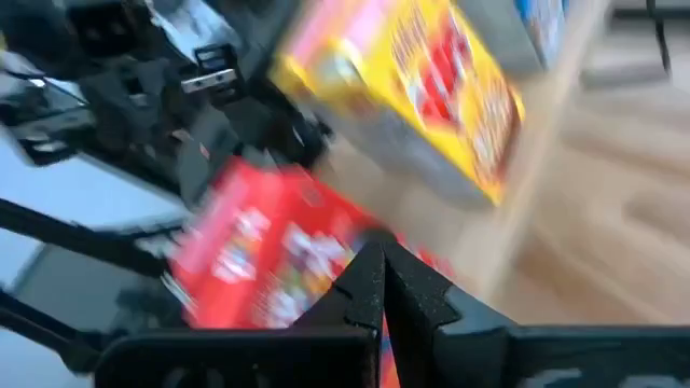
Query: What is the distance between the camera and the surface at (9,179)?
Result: 2419 millimetres.
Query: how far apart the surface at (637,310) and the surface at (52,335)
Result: 920 millimetres.
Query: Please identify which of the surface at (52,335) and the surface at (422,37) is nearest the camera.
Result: The surface at (422,37).
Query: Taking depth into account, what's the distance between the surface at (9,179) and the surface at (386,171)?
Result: 3222 millimetres.
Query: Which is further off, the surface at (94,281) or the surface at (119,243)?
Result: The surface at (94,281).
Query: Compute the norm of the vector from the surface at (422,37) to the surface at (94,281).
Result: 1895 millimetres.
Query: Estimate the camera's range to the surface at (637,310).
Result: 257 millimetres.
